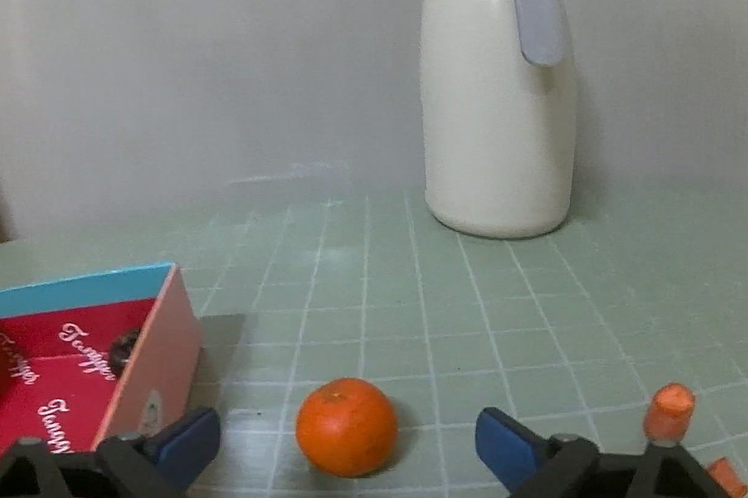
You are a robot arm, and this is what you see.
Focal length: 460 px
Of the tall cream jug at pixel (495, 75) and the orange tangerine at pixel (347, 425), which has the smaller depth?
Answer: Checking the tall cream jug at pixel (495, 75) against the orange tangerine at pixel (347, 425), the one with less depth is the orange tangerine.
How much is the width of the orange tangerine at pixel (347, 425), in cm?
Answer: The width across the orange tangerine at pixel (347, 425) works out to 4.1 centimetres.
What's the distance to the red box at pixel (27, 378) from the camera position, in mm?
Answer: The red box at pixel (27, 378) lies at roughly 243 millimetres from the camera.
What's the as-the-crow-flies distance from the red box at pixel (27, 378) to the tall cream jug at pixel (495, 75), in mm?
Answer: The segment joining the red box at pixel (27, 378) and the tall cream jug at pixel (495, 75) has a length of 378 millimetres.
